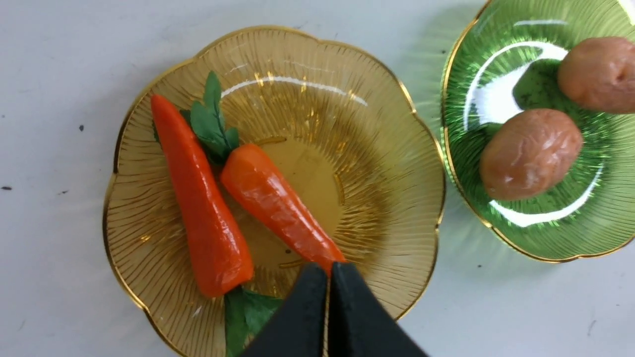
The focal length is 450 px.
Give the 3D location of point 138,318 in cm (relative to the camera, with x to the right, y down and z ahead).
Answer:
(-13.3, 9.9, 33.0)

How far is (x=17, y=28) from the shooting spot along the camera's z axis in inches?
12.29

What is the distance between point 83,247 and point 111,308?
0.05 m

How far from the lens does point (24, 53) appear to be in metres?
0.31

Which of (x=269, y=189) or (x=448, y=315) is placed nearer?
(x=269, y=189)

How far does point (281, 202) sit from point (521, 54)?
0.26 metres

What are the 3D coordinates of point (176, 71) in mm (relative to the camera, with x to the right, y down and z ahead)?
(-94, -75, 297)

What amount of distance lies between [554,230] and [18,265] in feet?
1.43

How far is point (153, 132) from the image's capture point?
30.7 centimetres

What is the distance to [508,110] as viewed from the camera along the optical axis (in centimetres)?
40.7

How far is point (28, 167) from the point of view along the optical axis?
0.31 m

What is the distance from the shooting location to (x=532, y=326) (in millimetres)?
430

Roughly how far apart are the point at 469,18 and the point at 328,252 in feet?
0.81

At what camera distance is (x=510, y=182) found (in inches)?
13.34

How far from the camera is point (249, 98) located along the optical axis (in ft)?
1.10

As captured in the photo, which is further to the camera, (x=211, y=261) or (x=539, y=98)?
(x=539, y=98)

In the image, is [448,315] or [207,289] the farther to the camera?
[448,315]

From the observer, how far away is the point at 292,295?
0.314ft

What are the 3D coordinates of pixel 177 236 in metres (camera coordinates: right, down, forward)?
(-0.104, 0.038, 0.330)

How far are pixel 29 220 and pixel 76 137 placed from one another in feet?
0.22

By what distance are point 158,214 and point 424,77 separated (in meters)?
0.24
